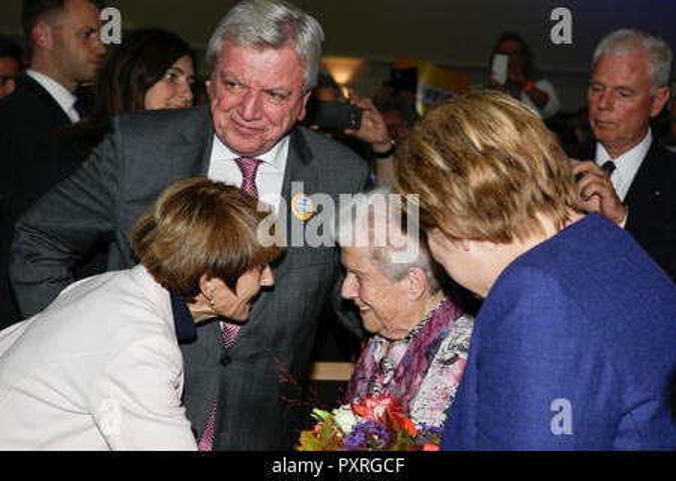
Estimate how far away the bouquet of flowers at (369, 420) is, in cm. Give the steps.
Endpoints: (300, 432), (441, 432)
Physical size ≈ 31.8 cm
Size in the image = 441 - 300 = 141 px
Focal length ≈ 750 px
Distance = focal length × physical size / size in the image = 750 × 31.8 / 141 = 169.1 cm
